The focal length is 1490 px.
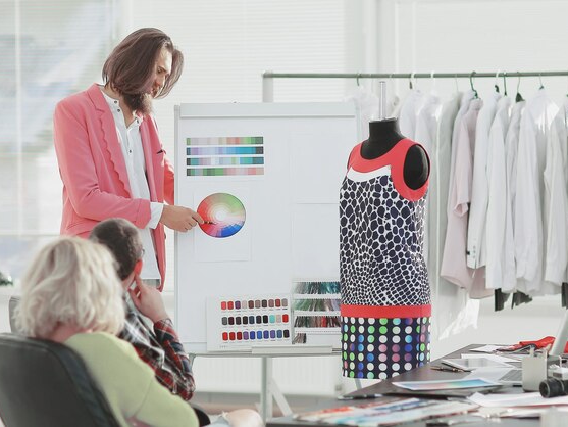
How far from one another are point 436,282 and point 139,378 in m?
3.52

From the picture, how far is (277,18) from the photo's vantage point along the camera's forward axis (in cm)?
799

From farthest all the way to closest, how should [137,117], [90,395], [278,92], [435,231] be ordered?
1. [278,92]
2. [435,231]
3. [137,117]
4. [90,395]

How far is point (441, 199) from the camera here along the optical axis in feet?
21.0

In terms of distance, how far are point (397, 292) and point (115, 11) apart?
14.0ft

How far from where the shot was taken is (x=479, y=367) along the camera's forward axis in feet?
12.7

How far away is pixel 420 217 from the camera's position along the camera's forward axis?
14.9 feet

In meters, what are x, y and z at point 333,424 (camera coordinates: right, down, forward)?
(0.09, 0.39, 2.78)

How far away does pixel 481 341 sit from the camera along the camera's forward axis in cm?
761

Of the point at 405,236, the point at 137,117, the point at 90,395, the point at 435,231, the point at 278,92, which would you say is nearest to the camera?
the point at 90,395

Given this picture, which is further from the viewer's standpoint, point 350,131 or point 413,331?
point 350,131

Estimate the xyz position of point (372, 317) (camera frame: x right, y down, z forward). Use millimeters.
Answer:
(267, 311, 4478)

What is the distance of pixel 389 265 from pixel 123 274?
1.17m

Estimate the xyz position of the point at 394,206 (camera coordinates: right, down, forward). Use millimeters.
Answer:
(326, -20, 4413)

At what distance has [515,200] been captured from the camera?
20.5 ft

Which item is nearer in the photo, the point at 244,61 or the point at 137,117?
the point at 137,117

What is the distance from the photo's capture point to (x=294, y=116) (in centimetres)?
560

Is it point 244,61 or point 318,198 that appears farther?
point 244,61

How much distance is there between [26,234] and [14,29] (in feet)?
3.78

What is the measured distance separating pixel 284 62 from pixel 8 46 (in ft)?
5.25

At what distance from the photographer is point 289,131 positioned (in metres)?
5.58

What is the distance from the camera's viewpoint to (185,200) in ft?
17.9

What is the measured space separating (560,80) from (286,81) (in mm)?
1477
